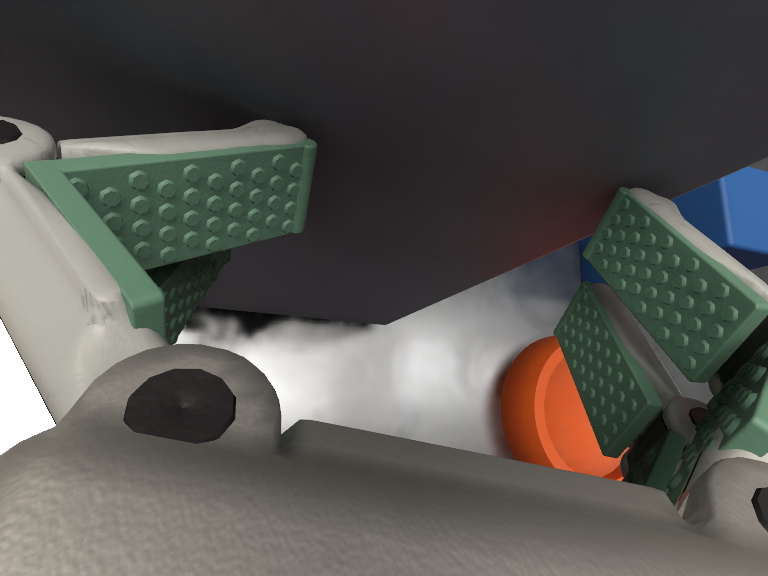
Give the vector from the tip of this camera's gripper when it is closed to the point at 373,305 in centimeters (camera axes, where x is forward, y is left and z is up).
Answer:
(13.9, 1.5, -2.4)

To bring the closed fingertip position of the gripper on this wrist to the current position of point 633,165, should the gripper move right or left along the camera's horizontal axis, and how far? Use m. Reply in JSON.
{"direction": "right", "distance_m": 0.047}

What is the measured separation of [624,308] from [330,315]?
0.642ft

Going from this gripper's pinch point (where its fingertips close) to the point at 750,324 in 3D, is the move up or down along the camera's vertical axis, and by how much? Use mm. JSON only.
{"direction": "down", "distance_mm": 21}

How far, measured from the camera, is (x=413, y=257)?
0.181 meters

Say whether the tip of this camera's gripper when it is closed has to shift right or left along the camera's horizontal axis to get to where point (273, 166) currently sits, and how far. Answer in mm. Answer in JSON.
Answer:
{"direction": "left", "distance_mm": 30}

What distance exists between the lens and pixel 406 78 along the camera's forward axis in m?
0.084

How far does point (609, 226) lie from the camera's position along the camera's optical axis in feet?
0.396

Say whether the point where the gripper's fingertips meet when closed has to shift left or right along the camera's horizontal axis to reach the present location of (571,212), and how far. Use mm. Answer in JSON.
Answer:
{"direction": "right", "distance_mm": 43}

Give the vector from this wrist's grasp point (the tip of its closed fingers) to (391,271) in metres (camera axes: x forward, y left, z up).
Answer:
(0.072, 0.006, -0.007)

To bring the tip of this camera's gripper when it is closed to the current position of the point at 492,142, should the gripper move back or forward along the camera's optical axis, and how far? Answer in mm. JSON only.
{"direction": "back", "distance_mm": 26}

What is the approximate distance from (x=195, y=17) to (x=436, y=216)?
8.4 centimetres

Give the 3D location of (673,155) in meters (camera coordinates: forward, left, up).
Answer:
(0.105, -0.062, 0.028)

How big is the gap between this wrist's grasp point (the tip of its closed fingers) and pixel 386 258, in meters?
0.056

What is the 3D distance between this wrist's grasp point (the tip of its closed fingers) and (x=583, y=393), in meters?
0.060

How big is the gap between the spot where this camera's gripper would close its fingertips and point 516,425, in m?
0.258

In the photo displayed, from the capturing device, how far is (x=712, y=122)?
0.093 m

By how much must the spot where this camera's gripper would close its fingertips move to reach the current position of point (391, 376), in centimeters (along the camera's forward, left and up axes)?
(21.2, 0.4, -7.6)

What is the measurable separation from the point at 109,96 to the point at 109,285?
6.0cm

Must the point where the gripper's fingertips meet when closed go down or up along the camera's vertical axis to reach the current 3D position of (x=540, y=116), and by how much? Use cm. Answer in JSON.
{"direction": "up", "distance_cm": 1.9}
